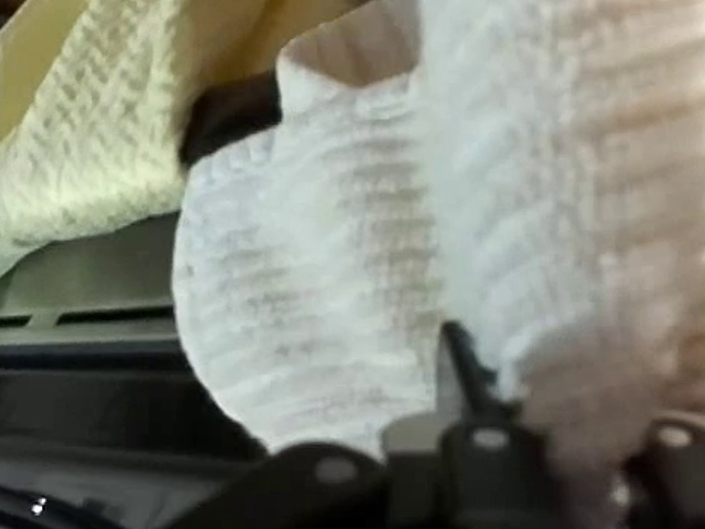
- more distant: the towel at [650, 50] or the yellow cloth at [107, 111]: the yellow cloth
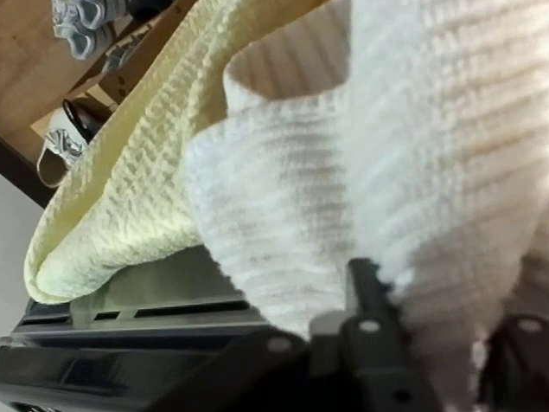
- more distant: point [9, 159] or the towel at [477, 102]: point [9, 159]
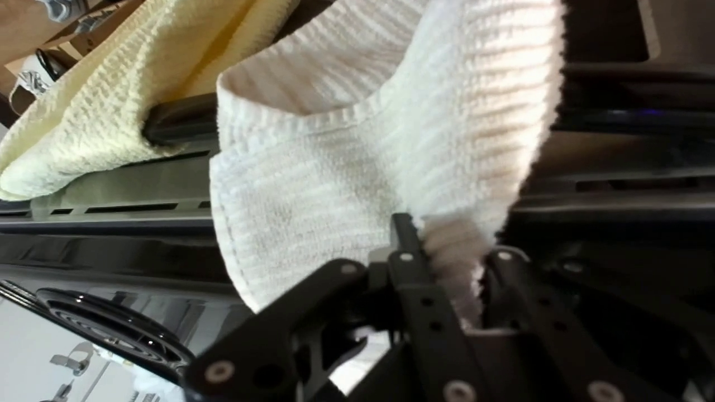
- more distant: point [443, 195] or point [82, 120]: point [82, 120]
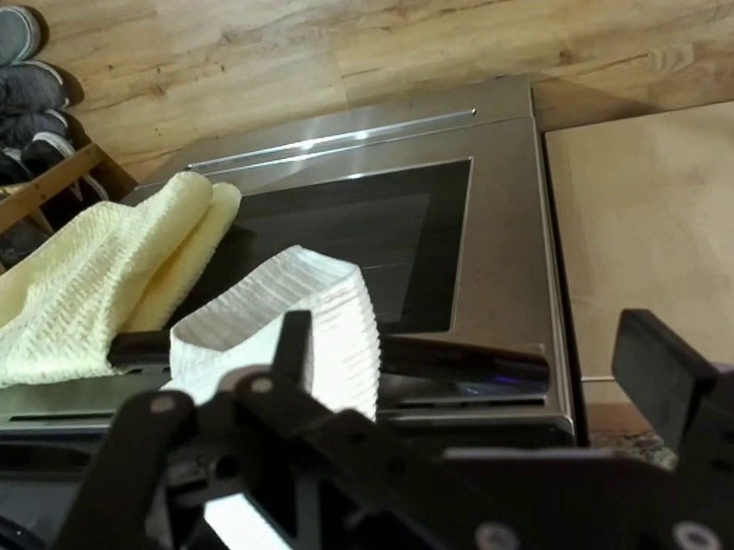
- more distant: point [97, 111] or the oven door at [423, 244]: point [97, 111]
